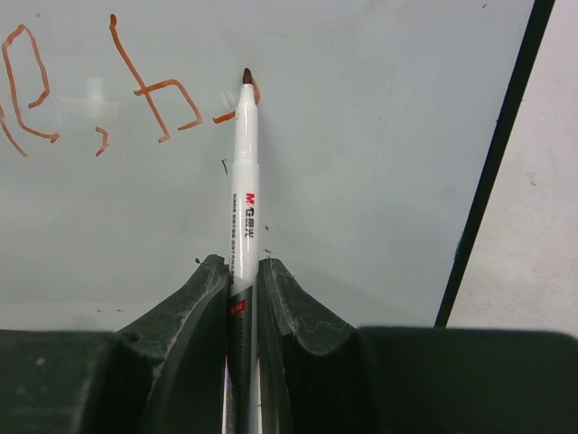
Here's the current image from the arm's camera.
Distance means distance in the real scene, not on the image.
How far apart, point to point, are pixel (482, 284) and pixel (108, 314)? A rough figure will do.
246 millimeters
How far apart, point to point, are pixel (87, 253) and pixel (205, 232)? A rough figure will do.
68 millimeters
How far apart, point to point, are pixel (47, 88) and pixel (422, 122)? A rough figure will do.
151 millimeters
Pixel (108, 314) and pixel (556, 191): which one is nearer to the camera?
pixel (108, 314)
Check if pixel (422, 122) is closer to camera than pixel (87, 253).
yes
Depth of pixel (205, 232) from the viewer? A rough figure will do.
188 millimeters
Let me know the depth of pixel (47, 88). A rough figure will do.
151 millimeters
How far does pixel (482, 284) lie from the point of view of this shot? A rough figure will do.
280 millimeters
